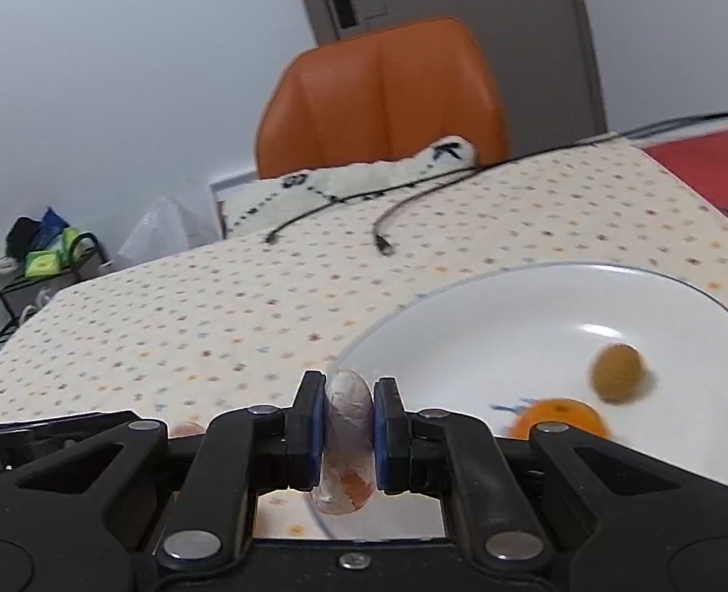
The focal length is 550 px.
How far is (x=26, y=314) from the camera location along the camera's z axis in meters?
1.716

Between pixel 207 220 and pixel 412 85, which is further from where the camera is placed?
pixel 207 220

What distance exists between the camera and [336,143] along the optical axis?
998 millimetres

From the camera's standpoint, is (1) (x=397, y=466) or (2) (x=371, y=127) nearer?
(1) (x=397, y=466)

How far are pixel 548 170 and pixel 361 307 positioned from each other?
0.863ft

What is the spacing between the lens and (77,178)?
1.813 m

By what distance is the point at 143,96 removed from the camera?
168.2 cm

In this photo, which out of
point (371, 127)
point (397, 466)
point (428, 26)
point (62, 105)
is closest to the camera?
point (397, 466)

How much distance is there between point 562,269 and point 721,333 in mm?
102

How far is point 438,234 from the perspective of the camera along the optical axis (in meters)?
0.477

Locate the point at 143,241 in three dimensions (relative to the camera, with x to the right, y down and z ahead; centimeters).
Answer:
(-70.5, -16.6, 165.5)

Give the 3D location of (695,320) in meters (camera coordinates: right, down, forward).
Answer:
(0.161, 0.015, 0.233)

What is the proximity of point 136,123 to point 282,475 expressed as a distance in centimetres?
190.9

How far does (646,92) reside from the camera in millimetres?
1329

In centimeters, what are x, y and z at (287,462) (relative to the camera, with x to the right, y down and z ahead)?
(-1.4, 3.0, 9.6)

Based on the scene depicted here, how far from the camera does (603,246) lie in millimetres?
378

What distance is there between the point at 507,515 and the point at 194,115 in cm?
186.6

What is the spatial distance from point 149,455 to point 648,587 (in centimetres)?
7.3

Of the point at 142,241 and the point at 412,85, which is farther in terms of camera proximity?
the point at 142,241

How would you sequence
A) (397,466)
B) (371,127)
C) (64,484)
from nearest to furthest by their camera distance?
1. (64,484)
2. (397,466)
3. (371,127)

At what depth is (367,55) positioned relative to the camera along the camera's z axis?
0.953 metres

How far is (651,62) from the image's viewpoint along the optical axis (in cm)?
123.1

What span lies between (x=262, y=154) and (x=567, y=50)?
46.70 inches
